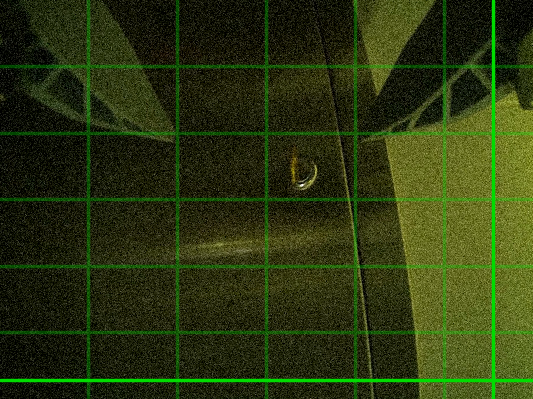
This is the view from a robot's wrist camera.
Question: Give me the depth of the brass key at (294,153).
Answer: 17.1 centimetres.

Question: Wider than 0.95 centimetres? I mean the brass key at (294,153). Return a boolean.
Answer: True

